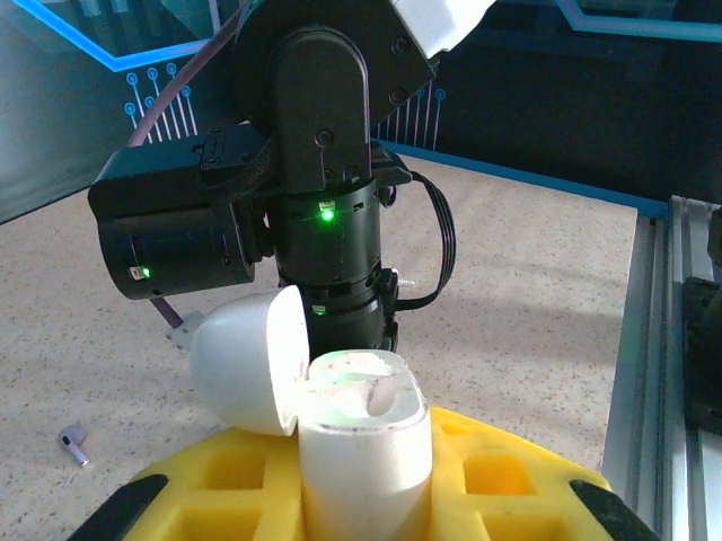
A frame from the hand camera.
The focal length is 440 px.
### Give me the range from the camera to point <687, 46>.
20.9 in

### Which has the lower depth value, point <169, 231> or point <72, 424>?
Point <169, 231>

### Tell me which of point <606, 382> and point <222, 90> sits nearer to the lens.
Point <606, 382>

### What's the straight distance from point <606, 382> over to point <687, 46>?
17.6 in

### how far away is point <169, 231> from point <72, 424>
9.2 in

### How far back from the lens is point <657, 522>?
11.0 in

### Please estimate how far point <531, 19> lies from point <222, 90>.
20.9 in

